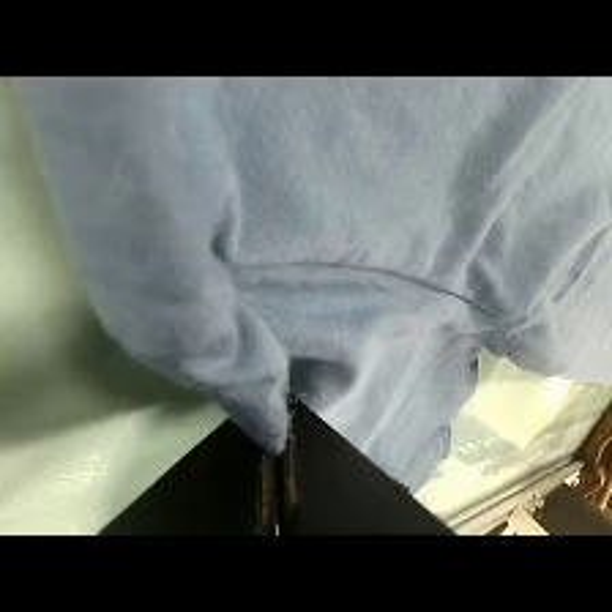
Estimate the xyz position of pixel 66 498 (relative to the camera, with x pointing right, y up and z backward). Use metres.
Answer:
(-0.051, -0.042, -0.153)

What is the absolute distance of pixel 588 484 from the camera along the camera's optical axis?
752 mm

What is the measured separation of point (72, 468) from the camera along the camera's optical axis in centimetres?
14.8

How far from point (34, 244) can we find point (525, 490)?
21.21 inches

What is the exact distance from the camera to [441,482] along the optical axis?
379 millimetres

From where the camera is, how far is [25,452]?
13.5 centimetres

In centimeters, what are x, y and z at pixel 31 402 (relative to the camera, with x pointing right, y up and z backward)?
(-5.0, -1.7, -12.8)

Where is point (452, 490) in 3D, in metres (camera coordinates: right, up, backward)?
(0.104, -0.108, -0.408)

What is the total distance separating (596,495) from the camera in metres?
0.755

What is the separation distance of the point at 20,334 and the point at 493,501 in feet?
1.537

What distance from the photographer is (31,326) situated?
4.61 inches

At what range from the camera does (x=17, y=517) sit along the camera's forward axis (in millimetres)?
145

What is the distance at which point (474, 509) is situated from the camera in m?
0.483

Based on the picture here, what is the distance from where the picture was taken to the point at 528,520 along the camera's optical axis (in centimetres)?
55.8
